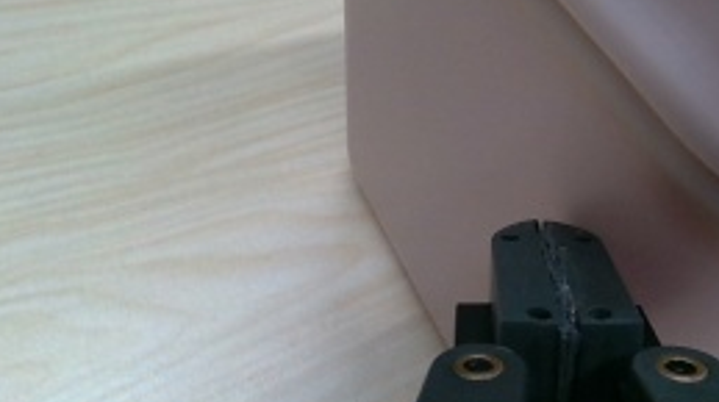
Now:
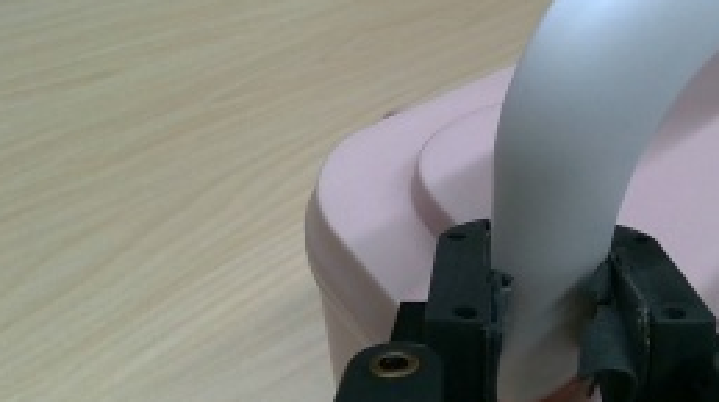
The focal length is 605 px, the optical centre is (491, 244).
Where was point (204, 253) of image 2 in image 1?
[327, 68]
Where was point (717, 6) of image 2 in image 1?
out of view
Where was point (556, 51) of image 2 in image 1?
moved
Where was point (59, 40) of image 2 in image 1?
out of view
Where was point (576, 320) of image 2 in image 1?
moved
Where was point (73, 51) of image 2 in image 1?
out of view
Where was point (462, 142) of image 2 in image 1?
out of view
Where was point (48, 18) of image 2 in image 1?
out of view
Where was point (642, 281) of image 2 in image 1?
on the gripper
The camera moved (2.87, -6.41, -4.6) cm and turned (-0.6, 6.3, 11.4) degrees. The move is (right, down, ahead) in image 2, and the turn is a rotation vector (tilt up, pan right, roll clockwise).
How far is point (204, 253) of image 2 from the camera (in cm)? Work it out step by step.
Match in image 1: (327, 68)
Lens distortion: small
Corrected for the turn = (327, 68) rotated by (0.6, -6.3, -11.4) degrees = (219, 98)
Parallax in y = 98 - 253 = -155 px
Pixels from centre = 98 - 244 = -146 px
Depth = (focal length · move down - pixels from centre · move ahead) / parallax = (605 · (-6.41) - (-146) · (-4.6)) / (-155) = (-3878.05 - 671.6) / (-155) = -4549.65 / (-155) = 29.4 cm
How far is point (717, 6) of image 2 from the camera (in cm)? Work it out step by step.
Match in image 1: out of view, so can't triangulate
Estimated depth ≈ 7.8 cm
